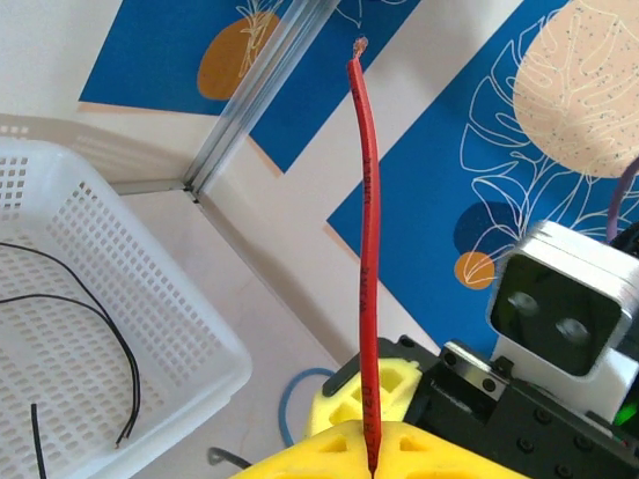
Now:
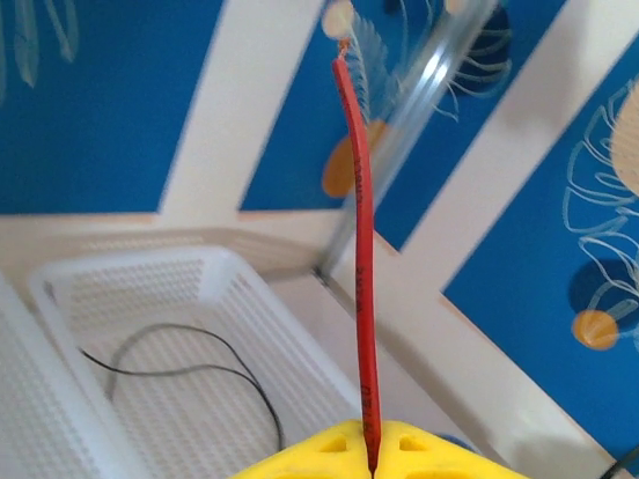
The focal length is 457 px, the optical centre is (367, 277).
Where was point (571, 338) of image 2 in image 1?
[452, 277]
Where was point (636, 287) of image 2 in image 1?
[517, 232]
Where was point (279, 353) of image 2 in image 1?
[135, 282]
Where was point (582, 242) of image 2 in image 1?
[474, 182]
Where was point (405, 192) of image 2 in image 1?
[295, 105]
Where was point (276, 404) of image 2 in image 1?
[131, 340]
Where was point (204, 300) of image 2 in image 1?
[33, 211]
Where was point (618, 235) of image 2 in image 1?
[508, 179]
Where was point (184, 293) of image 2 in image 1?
[2, 200]
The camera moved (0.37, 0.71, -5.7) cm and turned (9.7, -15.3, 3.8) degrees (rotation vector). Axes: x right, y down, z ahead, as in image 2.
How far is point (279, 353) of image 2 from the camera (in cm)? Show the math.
In image 1: (135, 282)
Lens distortion: small
Corrected for the turn = (135, 282) rotated by (-9.7, 15.3, -3.8) degrees = (274, 367)
Disparity in y = 367 - 353 = 14 px
Pixels from centre = 367 - 277 = 90 px
Depth = (focal length × move down - pixels from centre × move ahead) / disparity = (457 × 0.71 - 90 × (-5.7)) / 14 = (324.47 - (-513)) / 14 = 837.47 / 14 = 59.8 cm
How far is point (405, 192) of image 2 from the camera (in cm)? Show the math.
In image 1: (295, 105)
Lens distortion: small
Corrected for the turn = (295, 105) rotated by (-9.7, 15.3, -3.8) degrees = (410, 191)
Disparity in x = 410 - 405 = 5 px, too small to triangulate
Depth by eye ≈ 85.2 cm
